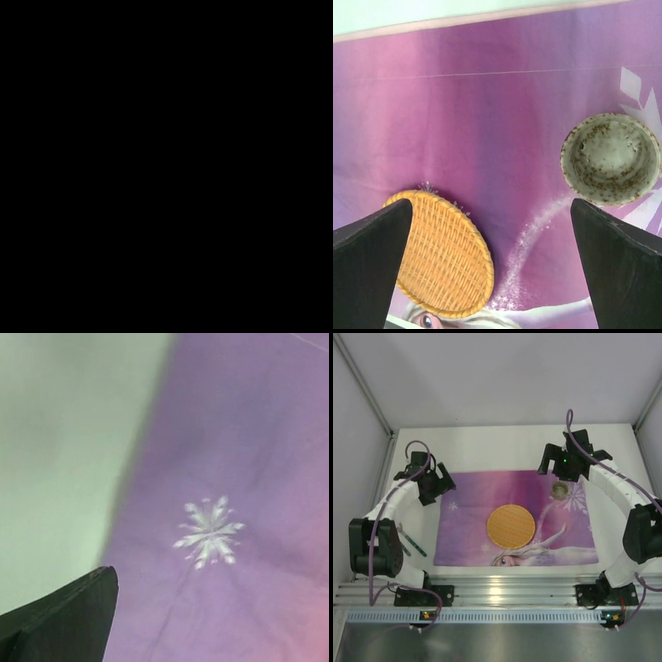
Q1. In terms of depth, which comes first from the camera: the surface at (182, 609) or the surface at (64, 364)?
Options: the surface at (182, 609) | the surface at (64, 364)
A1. the surface at (64, 364)

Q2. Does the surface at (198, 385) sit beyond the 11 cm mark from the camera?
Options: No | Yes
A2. Yes

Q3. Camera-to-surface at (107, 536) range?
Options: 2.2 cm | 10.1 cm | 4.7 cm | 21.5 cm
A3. 21.5 cm

